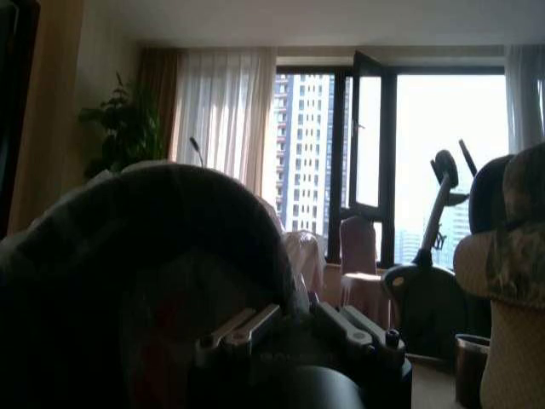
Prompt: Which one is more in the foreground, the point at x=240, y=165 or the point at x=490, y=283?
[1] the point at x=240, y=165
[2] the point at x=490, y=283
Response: [2]

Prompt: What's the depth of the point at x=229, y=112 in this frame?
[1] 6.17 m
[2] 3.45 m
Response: [2]

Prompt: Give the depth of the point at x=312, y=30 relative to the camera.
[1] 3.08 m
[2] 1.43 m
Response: [1]

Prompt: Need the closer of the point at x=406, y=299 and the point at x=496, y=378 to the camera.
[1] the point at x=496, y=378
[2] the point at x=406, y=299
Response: [1]

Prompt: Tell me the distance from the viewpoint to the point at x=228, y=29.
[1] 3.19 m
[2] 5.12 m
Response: [1]

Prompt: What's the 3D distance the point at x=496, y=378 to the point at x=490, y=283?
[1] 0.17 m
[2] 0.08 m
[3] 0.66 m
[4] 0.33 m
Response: [4]

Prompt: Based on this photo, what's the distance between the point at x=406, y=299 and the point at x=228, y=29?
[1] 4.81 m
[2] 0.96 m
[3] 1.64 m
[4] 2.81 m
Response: [4]

